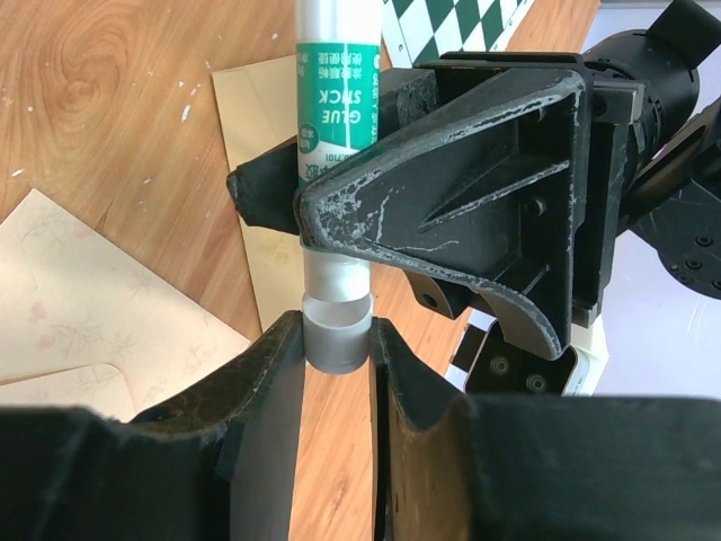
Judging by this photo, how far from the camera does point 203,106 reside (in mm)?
241

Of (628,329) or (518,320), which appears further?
(628,329)

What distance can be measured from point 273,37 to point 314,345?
19.9cm

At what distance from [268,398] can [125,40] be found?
0.19 meters

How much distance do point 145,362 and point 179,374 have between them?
26 millimetres

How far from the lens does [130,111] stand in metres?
0.21

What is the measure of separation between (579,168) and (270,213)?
0.09 meters

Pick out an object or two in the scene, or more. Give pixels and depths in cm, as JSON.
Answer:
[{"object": "glue stick", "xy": [336, 102], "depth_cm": 10.5}]

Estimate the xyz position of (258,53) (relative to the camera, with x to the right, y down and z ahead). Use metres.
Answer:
(-0.055, -0.116, 0.257)

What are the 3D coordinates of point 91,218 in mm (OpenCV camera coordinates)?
(-120, -23, 213)

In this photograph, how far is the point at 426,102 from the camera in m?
0.15

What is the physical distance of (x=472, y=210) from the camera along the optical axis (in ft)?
0.44

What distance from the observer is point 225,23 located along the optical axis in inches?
9.30

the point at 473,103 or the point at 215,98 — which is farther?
the point at 215,98

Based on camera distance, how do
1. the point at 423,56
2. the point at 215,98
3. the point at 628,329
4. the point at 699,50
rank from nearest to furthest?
the point at 699,50 < the point at 215,98 < the point at 423,56 < the point at 628,329

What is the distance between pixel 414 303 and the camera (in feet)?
1.64

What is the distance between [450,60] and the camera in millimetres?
158

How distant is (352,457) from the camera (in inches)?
19.22
